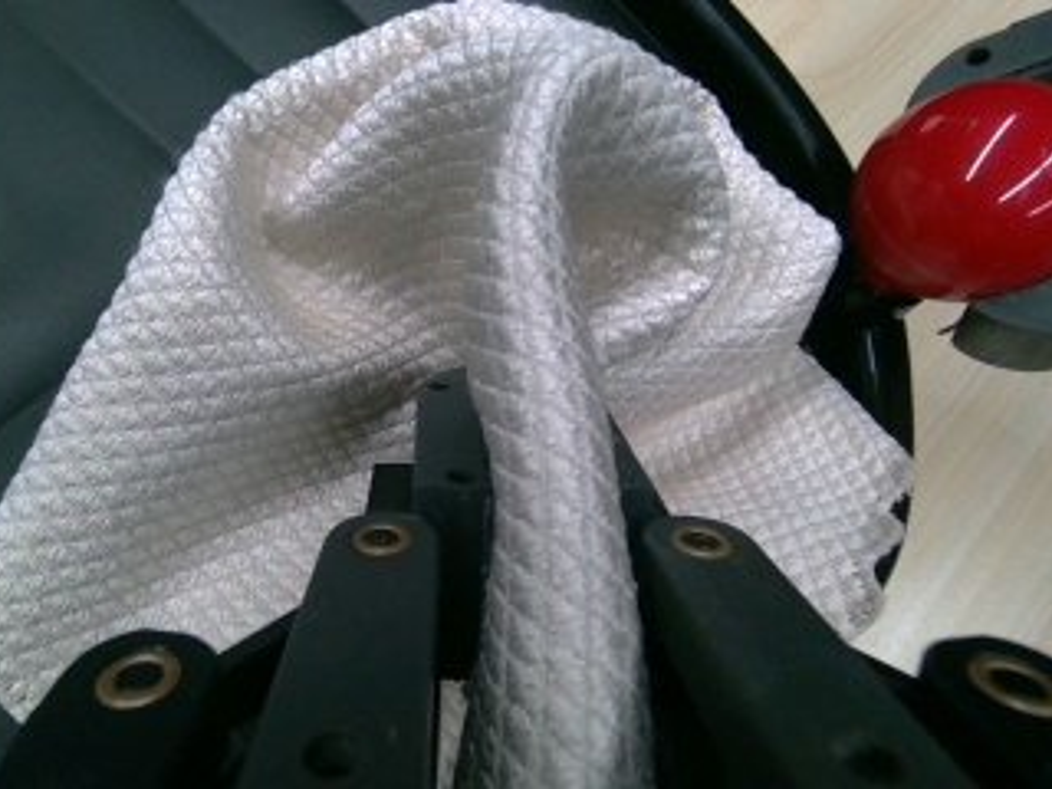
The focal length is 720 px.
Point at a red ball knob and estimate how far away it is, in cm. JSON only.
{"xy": [984, 189], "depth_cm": 10.4}
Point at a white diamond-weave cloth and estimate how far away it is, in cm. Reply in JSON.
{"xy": [432, 143], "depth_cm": 10.7}
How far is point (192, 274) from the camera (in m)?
0.120
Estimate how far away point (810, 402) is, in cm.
13.6
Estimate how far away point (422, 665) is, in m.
0.057
